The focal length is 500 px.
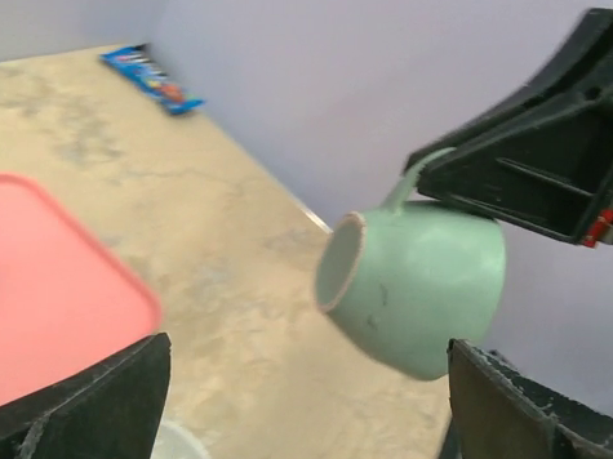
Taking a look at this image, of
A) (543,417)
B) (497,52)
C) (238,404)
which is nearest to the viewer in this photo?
(543,417)

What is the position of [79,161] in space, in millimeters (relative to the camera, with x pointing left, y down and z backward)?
(256, -76, -587)

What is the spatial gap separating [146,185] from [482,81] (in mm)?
431

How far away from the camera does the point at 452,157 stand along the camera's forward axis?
0.216 m

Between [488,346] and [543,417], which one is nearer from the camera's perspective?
[543,417]

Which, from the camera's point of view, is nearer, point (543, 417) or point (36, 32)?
point (543, 417)

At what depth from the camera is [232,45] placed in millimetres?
771

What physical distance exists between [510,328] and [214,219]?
1.532ft

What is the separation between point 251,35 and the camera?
0.750 m

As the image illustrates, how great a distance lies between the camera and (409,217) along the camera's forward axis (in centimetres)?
22.0

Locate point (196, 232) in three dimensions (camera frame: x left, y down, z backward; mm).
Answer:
(131, 5, -612)

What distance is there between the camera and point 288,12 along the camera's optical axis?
711mm

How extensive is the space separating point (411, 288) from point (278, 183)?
1.855 ft

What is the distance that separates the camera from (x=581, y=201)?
22.2 cm

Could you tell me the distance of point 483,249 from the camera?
0.215 meters

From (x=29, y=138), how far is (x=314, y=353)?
1.303 ft

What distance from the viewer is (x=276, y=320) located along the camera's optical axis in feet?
1.931

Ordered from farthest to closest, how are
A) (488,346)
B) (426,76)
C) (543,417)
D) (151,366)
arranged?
(488,346) → (426,76) → (151,366) → (543,417)

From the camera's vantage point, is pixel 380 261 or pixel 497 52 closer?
pixel 380 261

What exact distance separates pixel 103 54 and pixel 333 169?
0.359 m

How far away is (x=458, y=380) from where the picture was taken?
130 mm

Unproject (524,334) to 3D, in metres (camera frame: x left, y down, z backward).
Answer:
(-0.331, 0.159, -0.735)

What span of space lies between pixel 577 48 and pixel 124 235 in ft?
1.529
